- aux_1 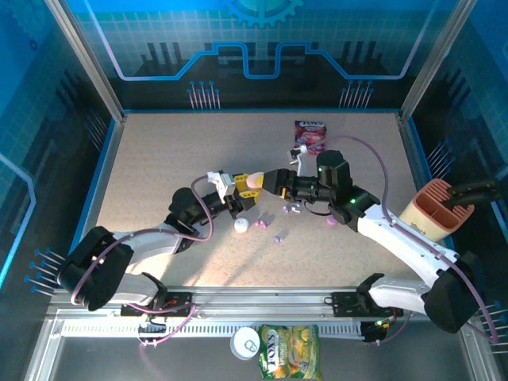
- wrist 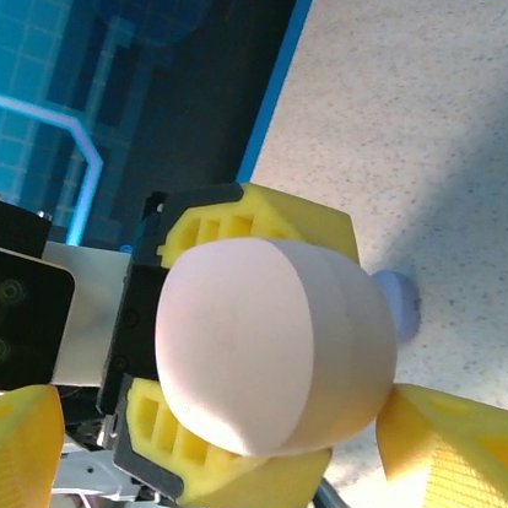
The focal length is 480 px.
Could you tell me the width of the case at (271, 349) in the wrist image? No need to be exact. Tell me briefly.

Maybe 47 millimetres.

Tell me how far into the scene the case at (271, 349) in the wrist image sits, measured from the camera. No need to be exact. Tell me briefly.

Roughly 81 millimetres.

